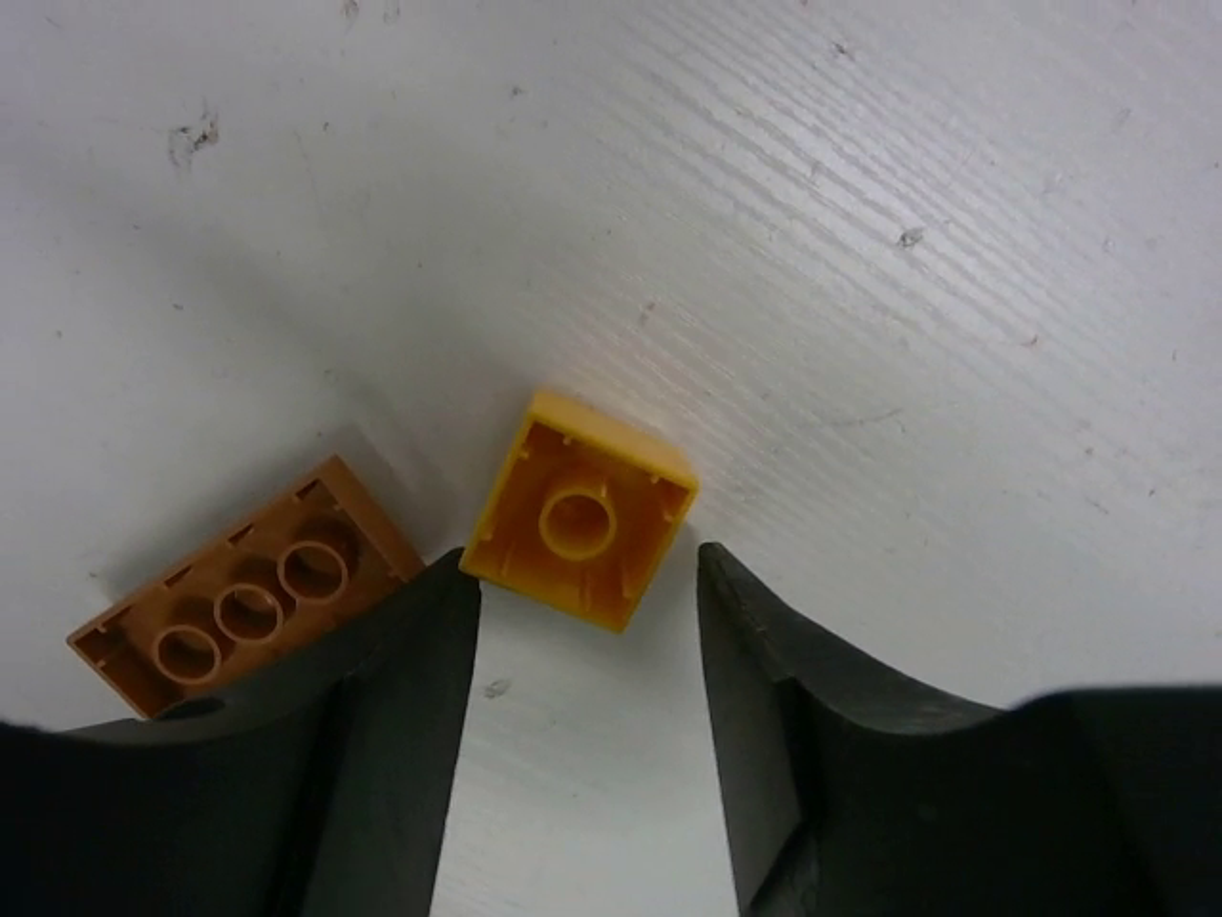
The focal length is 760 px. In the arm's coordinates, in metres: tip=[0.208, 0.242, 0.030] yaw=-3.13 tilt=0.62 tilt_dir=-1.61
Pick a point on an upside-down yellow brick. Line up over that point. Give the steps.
Upside-down yellow brick: pixel (579, 535)
Where the gripper would land: (588, 561)
Offset right in the picture ≈ -0.001 m
Offset up in the picture ≈ 0.009 m
Picture right, in the arm's axes = (cos(yaw), sin(yaw)) = (cos(-3.13), sin(-3.13)) = (-1.000, -0.012)
Picture up, in the arm's axes = (-sin(yaw), cos(yaw)) = (0.012, -1.000)
Move = offset right × picture right + offset up × picture up = -0.001 × (-1.000, -0.012) + 0.009 × (0.012, -1.000) = (0.001, -0.009) m
Target = tip + move = (0.208, 0.242) + (0.001, -0.009) = (0.209, 0.233) m
Distance to move = √(0.001² + (-0.009)²) = 0.009 m
Lined up before the move (within 0.02 m)? 0.009 < 0.02, so yes
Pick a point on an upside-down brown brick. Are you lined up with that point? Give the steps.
Upside-down brown brick: pixel (247, 591)
Where the gripper would land: (588, 561)
Offset right in the picture ≈ -0.066 m
Offset up in the picture ≈ -0.004 m
Picture right, in the arm's axes = (cos(yaw), sin(yaw)) = (cos(-3.13), sin(-3.13)) = (-1.000, -0.012)
Picture up, in the arm's axes = (-sin(yaw), cos(yaw)) = (0.012, -1.000)
Move = offset right × picture right + offset up × picture up = -0.066 × (-1.000, -0.012) + (-0.004) × (0.012, -1.000) = (0.066, 0.005) m
Target = tip + move = (0.208, 0.242) + (0.066, 0.005) = (0.274, 0.247) m
Distance to move = √(0.066² + 0.005²) = 0.066 m
Lined up (within 0.02 m)? 0.066 ≥ 0.02, so no
